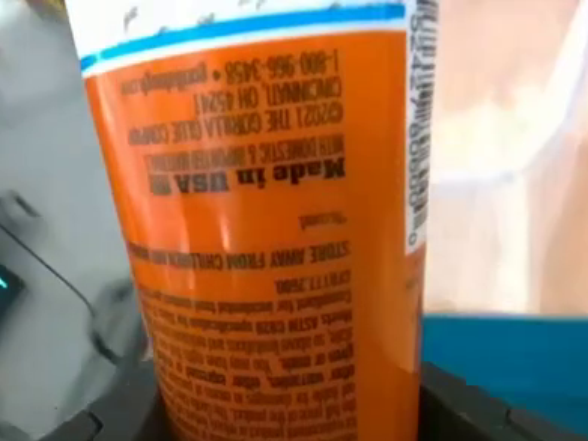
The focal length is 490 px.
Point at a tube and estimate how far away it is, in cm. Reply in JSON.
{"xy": [271, 346], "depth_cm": 6.4}
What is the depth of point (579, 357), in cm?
22.1
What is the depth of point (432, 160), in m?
0.404
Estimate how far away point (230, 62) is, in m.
0.052
